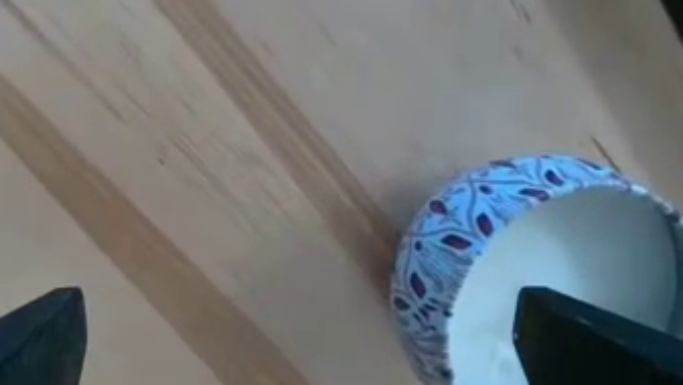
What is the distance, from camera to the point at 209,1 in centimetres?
13.8

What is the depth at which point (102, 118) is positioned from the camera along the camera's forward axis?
136mm

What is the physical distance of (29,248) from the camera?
0.14 meters

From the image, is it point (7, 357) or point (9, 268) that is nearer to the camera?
point (7, 357)

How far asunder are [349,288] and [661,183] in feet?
0.28

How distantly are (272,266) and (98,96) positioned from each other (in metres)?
0.06

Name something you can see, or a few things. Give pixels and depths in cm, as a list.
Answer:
- blue-patterned candle cup (499, 306): 14.1 cm

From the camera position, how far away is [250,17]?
0.462ft

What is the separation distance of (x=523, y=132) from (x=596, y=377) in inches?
3.37

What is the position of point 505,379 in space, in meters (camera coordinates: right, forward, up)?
(0.034, 0.143, -0.039)

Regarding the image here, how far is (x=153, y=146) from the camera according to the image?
140 millimetres

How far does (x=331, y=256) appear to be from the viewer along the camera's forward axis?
0.16m

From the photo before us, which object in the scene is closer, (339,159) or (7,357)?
(7,357)

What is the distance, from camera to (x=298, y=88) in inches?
5.80

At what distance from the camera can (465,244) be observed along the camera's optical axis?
0.13m

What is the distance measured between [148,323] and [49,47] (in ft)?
0.22

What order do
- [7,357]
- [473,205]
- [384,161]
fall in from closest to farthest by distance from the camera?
[7,357]
[473,205]
[384,161]

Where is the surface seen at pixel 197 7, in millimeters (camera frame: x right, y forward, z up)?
(-31, 137, 40)
